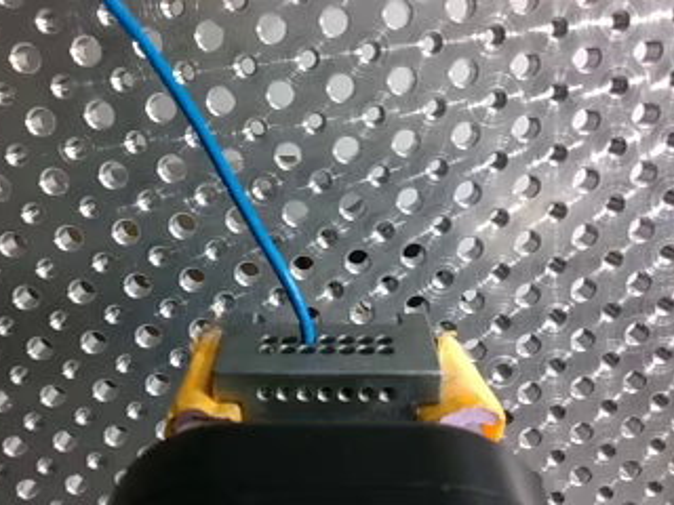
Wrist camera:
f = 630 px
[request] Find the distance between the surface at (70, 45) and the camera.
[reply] Approx. 8.0 in.
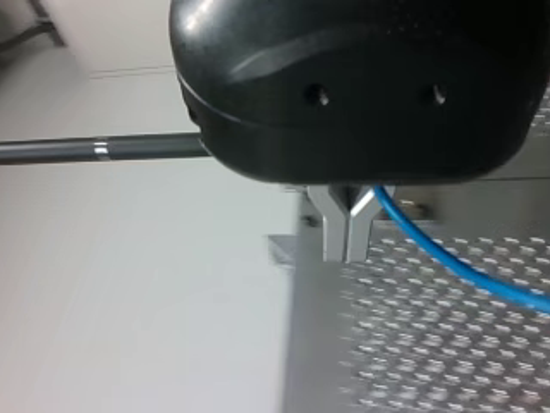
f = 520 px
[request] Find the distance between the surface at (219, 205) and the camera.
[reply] Approx. 51.9 in.
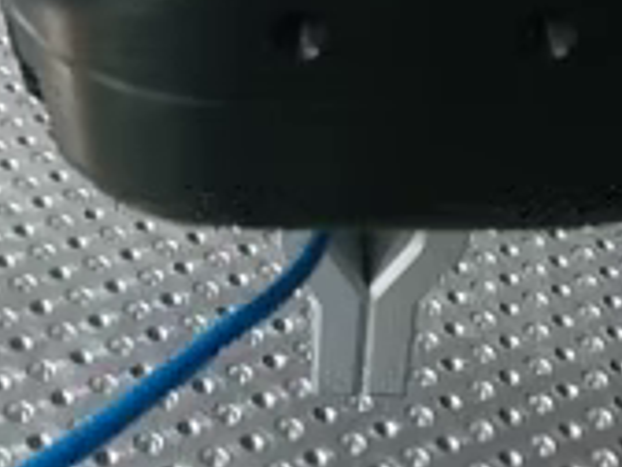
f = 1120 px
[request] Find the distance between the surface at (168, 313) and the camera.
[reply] Approx. 15.1 in.
